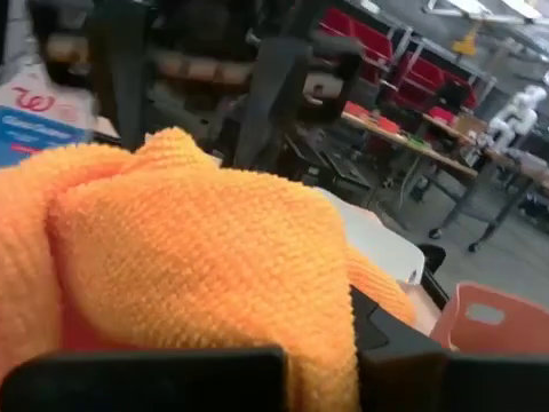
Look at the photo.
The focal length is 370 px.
Lateral offset, tool tip to the orange microfiber towel near (104, 247)? [cm] Left by 3.9cm.
To aim the TCP right at the orange microfiber towel near (104, 247), is that up or down in the image? Up.
